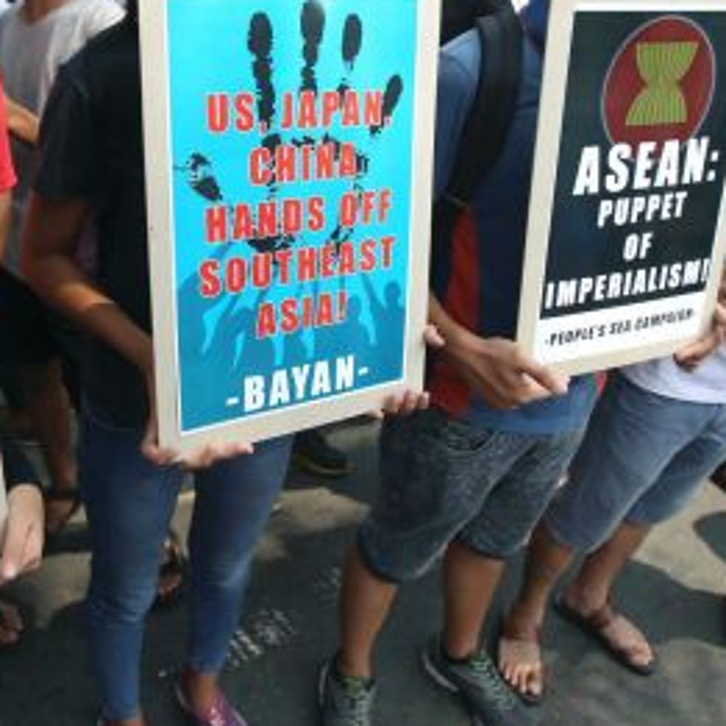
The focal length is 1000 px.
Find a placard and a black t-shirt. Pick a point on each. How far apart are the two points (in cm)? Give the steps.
Placard: pixel (282, 184), depth ~ 122.1 cm
Black t-shirt: pixel (109, 196), depth ~ 139.5 cm
Difference in the image plane ~ 24.1 cm
Depth difference = 139.5 - 122.1 = 17.4 cm
Distance = sqrt(difference in the image plane**2 + depth difference**2) = sqrt(24.1**2 + 17.4**2) = 29.7 cm
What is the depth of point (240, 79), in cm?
116.3
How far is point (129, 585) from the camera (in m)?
1.585
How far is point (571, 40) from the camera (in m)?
1.291
